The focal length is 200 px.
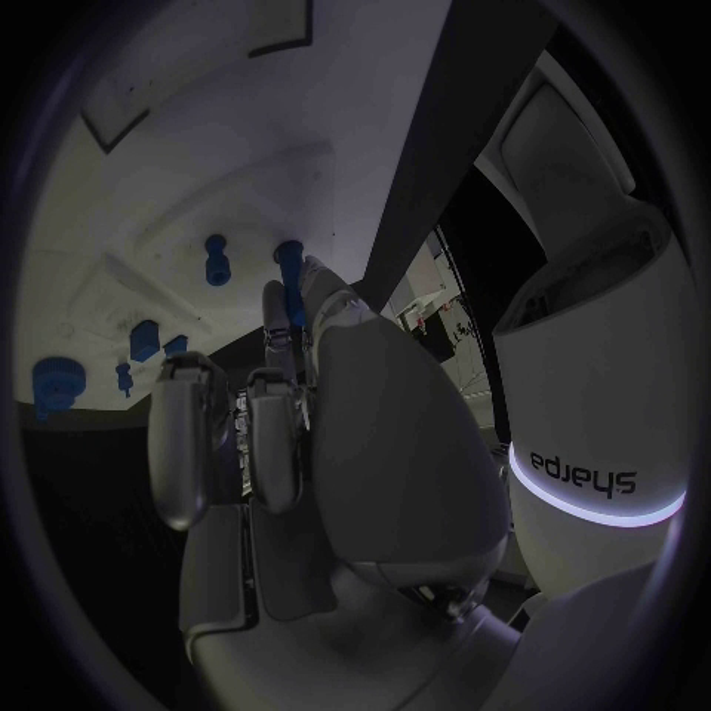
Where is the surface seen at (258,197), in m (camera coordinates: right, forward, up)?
(-0.046, 0.082, 0.063)

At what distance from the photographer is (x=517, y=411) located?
0.522 ft

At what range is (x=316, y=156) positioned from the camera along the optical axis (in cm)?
7.8

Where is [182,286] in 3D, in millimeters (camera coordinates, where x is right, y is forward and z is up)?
(-109, 99, 36)

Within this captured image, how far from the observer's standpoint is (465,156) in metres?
0.117

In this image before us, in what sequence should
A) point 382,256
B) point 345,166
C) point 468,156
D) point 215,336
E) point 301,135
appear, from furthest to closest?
point 382,256 → point 215,336 → point 468,156 → point 345,166 → point 301,135

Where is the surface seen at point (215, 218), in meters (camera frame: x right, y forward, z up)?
(-0.068, 0.077, 0.055)

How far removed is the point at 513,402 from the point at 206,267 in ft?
0.880

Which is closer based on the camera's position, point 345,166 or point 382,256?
point 345,166

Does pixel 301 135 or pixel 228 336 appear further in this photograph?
pixel 228 336

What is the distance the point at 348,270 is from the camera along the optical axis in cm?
21.0

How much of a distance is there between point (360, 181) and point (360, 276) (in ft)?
0.423

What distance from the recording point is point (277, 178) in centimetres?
7.8

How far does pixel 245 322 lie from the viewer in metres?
0.189

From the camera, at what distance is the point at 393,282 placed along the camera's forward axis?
1.042 feet

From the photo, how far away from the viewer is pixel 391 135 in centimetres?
8.6

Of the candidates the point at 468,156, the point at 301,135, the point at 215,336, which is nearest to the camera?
the point at 301,135

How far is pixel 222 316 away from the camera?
0.512 feet

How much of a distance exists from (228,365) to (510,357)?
1.170 ft

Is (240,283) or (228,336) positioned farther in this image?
(228,336)

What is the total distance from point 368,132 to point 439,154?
0.069m

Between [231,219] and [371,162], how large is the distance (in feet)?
0.278

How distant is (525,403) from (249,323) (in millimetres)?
287
